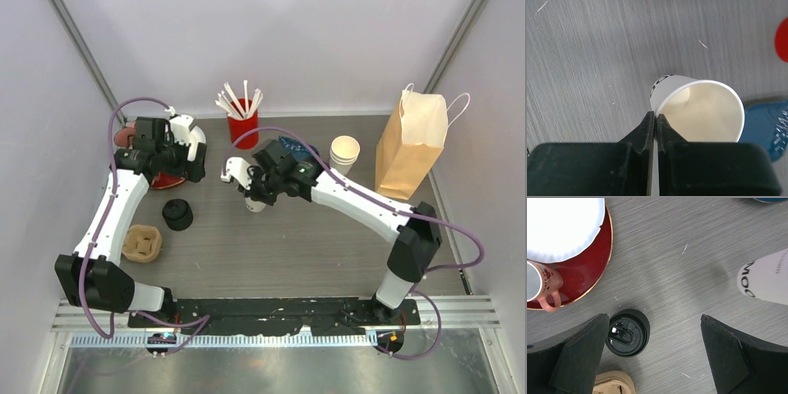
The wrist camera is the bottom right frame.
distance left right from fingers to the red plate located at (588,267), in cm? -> 14.4 left
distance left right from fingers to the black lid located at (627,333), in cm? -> 5.3 left
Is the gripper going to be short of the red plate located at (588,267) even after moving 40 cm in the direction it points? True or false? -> False
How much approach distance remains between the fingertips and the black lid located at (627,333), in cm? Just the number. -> 5.8
